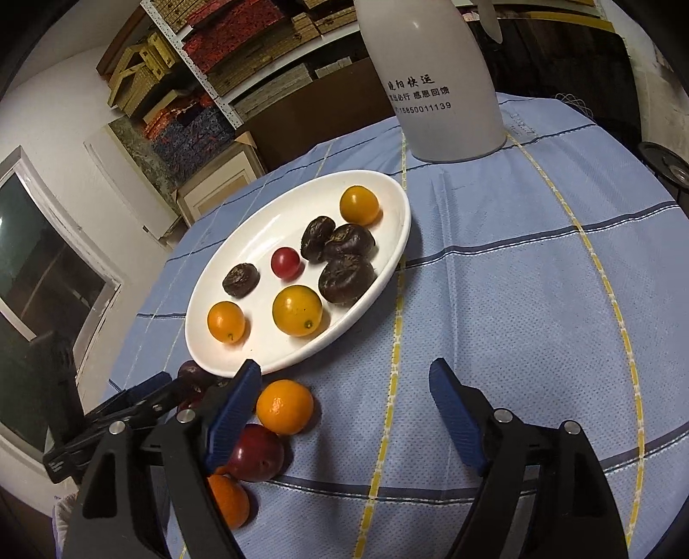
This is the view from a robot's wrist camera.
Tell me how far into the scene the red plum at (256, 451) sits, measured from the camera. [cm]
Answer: 13.1 centimetres
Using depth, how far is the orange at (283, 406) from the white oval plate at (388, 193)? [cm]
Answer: 20.0 centimetres
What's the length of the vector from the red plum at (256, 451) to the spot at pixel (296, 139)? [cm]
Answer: 117.5 centimetres
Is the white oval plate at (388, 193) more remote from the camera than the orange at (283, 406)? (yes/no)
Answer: yes
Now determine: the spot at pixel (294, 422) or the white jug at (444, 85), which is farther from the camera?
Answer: the white jug at (444, 85)
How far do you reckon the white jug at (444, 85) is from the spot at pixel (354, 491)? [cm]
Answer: 35.2 centimetres
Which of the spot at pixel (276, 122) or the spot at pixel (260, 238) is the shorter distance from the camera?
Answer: the spot at pixel (260, 238)
